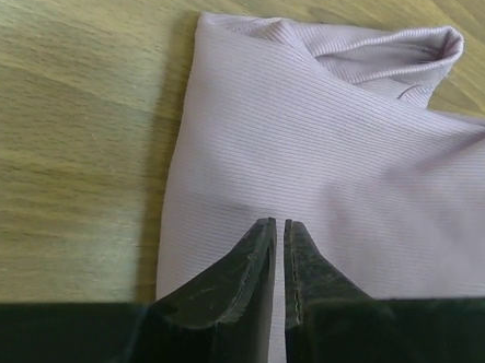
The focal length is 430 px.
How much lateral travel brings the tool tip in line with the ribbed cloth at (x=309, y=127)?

11 mm to the right.

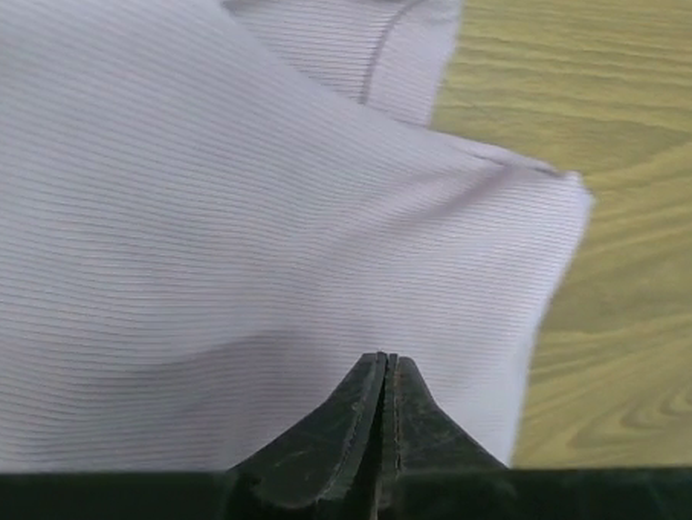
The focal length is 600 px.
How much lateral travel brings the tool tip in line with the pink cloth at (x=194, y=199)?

51 mm to the left.

